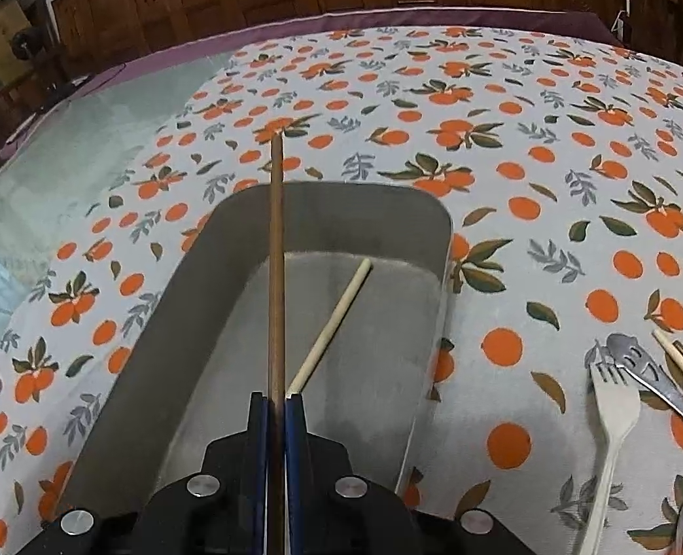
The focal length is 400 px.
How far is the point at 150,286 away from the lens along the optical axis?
0.843 feet

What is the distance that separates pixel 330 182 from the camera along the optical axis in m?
0.199

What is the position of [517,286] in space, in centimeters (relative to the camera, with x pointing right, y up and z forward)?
(9.7, -0.4, 20.6)

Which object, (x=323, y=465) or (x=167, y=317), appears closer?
(x=323, y=465)

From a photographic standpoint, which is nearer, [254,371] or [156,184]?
[254,371]

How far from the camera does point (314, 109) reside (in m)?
0.371

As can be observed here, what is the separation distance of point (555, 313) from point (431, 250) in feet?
0.247

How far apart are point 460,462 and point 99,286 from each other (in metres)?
0.274

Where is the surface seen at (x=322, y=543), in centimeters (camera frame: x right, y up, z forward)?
(-0.2, -5.0, 6.5)

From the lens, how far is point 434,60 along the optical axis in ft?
1.329

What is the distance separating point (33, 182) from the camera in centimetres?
47.6

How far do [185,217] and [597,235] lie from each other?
297 mm

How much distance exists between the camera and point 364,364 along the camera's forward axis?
0.191m

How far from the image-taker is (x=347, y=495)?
0.074 m

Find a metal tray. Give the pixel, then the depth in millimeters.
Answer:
[435, 232], 190 millimeters

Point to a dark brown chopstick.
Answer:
(276, 258)

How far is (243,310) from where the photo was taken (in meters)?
0.225

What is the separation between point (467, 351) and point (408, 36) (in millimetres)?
465

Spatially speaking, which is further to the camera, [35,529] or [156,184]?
[156,184]

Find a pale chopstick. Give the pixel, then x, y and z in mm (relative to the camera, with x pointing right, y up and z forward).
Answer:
[331, 324], at (-5, -24, 207)
